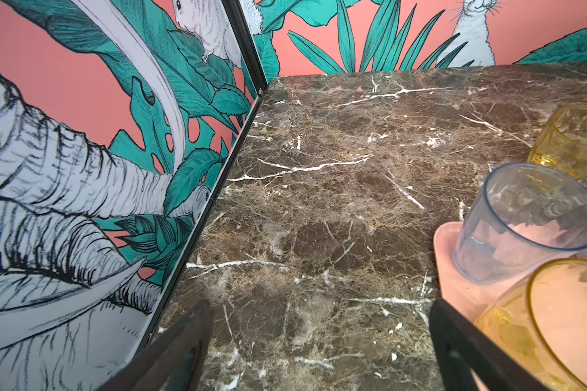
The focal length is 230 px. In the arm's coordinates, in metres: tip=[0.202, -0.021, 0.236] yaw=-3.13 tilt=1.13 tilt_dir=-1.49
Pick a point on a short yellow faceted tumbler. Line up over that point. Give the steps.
Short yellow faceted tumbler: pixel (570, 321)
Where the gripper would land: (340, 350)
Offset right in the picture ≈ 0.201 m
Offset up in the picture ≈ 0.014 m
Picture right, in the arm's axes = (cos(yaw), sin(yaw)) = (cos(-3.13), sin(-3.13)) = (-1.000, -0.012)
Picture up, in the arm's axes = (-sin(yaw), cos(yaw)) = (0.012, -1.000)
Move = offset right · picture right + offset up · picture up = 0.201 · (-1.000, -0.012) + 0.014 · (0.012, -1.000) = (-0.201, -0.016) m
Target = tip + move = (0.202, -0.021) + (-0.201, -0.016) = (0.001, -0.037) m
Length of the move = √((-0.201)² + (-0.016)²) = 0.202 m
Lined up before the move (within 0.02 m)? 0.202 ≥ 0.02, so no
